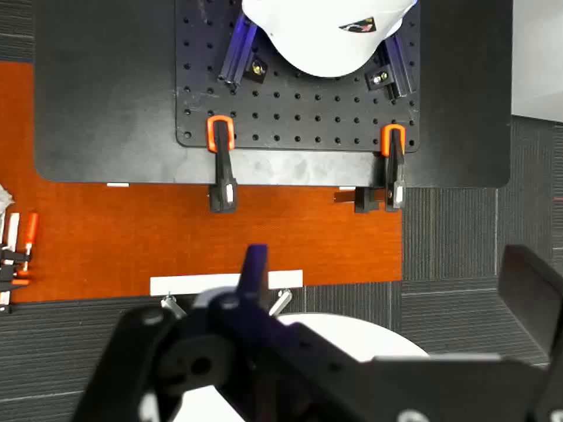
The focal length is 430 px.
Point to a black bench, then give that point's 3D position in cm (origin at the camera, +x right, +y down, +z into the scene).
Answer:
(111, 105), at (-18.3, -11.4, 47.7)

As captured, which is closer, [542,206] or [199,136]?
[199,136]

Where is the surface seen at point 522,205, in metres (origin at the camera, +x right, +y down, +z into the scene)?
(0.862, -0.020, 1.499)

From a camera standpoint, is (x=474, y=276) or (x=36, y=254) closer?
(x=36, y=254)

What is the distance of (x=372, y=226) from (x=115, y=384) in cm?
130.5

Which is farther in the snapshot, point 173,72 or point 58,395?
point 58,395

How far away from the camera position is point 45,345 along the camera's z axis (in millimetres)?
1147

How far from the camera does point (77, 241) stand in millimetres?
1153

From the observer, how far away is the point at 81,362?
1.167m

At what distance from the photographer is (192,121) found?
0.488 meters

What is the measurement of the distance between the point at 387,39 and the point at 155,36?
0.272 m

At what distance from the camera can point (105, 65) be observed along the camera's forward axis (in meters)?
0.475

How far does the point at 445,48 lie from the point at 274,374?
1.893 ft

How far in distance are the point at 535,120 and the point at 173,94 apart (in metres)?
1.447

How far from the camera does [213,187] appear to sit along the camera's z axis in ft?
1.665

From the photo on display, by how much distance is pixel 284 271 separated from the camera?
1284mm

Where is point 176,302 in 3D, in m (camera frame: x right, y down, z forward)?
(-0.290, 0.254, 1.212)

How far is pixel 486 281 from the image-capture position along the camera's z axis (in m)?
1.471
